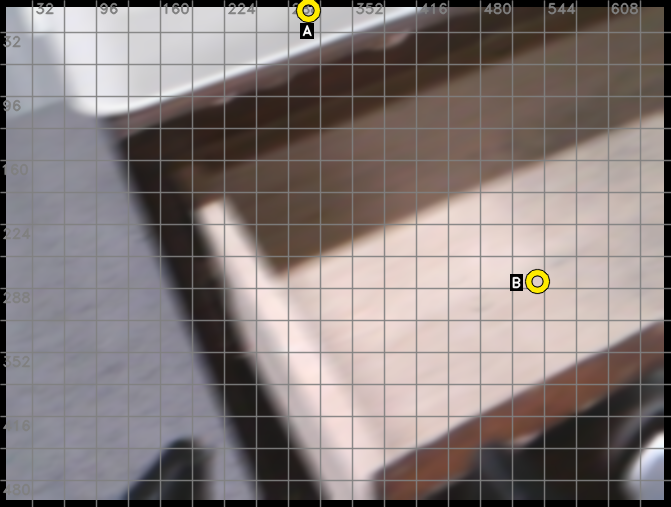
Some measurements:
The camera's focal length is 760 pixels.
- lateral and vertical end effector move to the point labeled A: 0.01 metres left, 0.07 metres up
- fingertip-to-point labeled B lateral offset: 0.07 metres right
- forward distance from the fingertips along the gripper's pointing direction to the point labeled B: 0.16 metres
